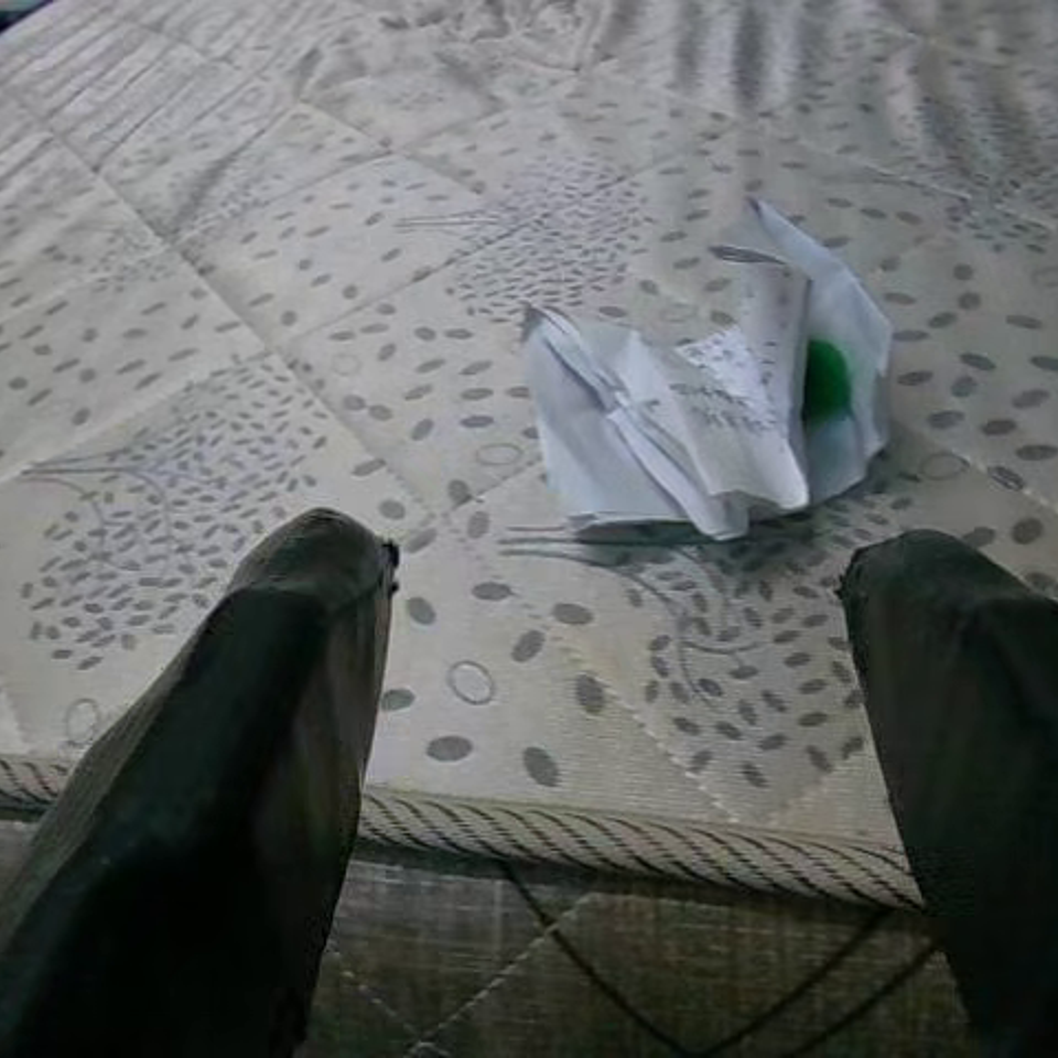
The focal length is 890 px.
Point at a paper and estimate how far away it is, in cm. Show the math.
Pixel: (691, 430)
Edges: (549, 469), (874, 307)
Size in pixels = √((874 - 549)² + (469 - 307)²) = 363 px
Actual size ≈ 8.3 cm
Depth = focal length × actual size / size in pixels = 890 × 8.3 / 363 = 20.3 cm
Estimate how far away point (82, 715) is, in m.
0.19
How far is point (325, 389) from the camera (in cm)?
25.6
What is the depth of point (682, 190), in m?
0.31
